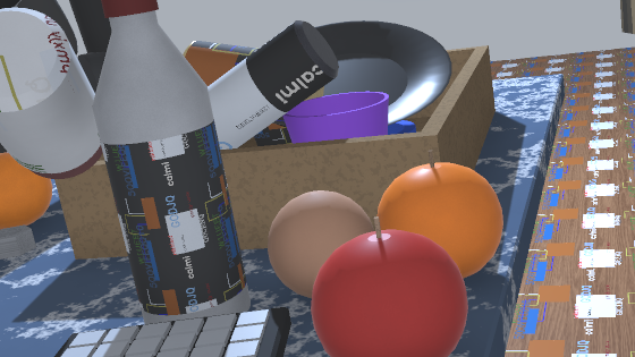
Tell me the distance from the viewpoint to the ball located at (312, 236). I need it in cm. Number only.
Answer:
49.2
is pixel (70, 356) more distant from the lens than the can located at (270, 83)
Answer:
Nope.
Tell me how far into the scene the jar located at (27, 91) sits, measured from the camera. I need it in cm. Number only.
Answer:
48.4
Can you tell how far the nut located at (11, 241) is from the camera? I need it in cm. Number only.
Answer:
71.5
Depth of pixel (64, 184) from the viewer? I need it in cm. Number only.
Answer:
66.7
Determine whether pixel (152, 127) is positioned at a distance of less than 110 cm from the camera.
Answer:
Yep.
For this image, determine the depth of pixel (627, 177). I need it in cm. Number only.
Answer:
254.2
Tell me which of pixel (519, 147) and pixel (52, 75) is more distant from the lens.
Answer:
pixel (519, 147)
